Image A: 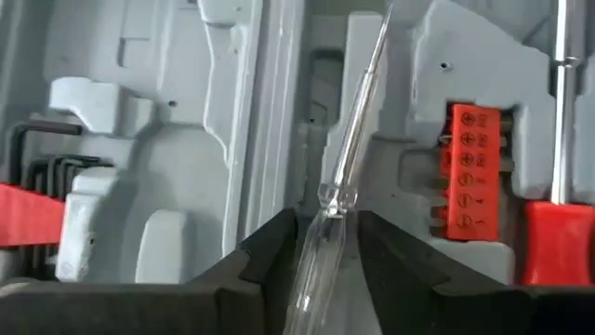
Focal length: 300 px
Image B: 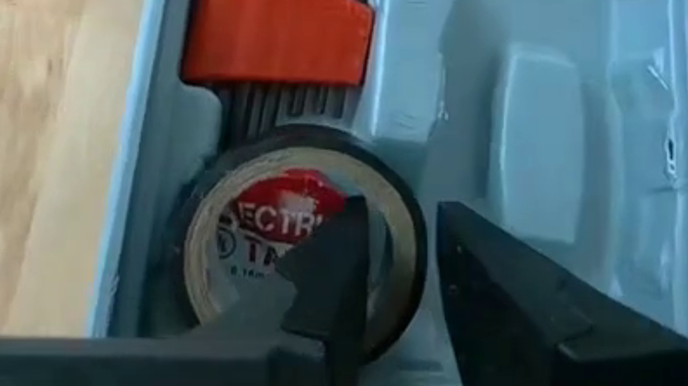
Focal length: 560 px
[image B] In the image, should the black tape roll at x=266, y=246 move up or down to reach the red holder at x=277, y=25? Up.
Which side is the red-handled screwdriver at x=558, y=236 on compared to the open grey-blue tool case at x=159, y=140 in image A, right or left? Right.
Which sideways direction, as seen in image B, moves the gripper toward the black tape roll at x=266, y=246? Left.
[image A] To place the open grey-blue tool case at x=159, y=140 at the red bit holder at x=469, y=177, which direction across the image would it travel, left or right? Right.
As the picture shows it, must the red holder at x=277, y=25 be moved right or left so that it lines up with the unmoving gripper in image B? Right.
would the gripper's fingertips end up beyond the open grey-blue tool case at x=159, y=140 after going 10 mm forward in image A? No.
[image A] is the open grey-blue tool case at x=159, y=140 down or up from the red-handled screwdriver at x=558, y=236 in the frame Up.
